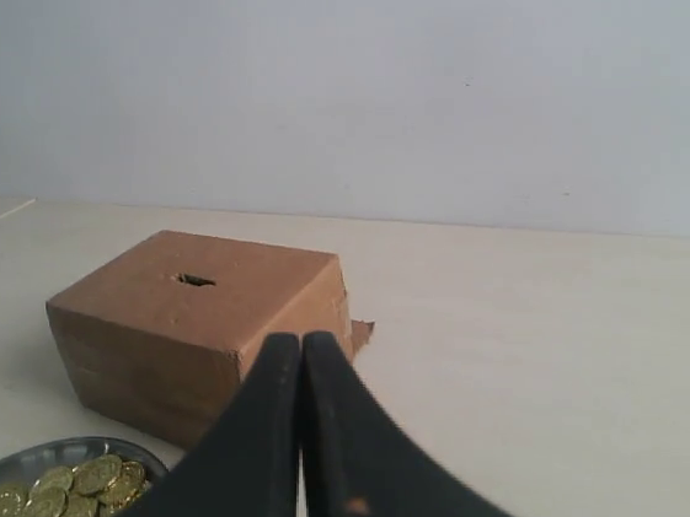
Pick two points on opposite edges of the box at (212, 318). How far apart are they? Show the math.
True span: about 24.9 cm
Edges: (76, 394), (331, 253)
Apparent span = sqrt((331 - 76)^2 + (394 - 253)^2) = 291 px
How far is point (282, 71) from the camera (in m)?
0.749
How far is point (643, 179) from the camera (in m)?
0.616
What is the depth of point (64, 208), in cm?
102.4
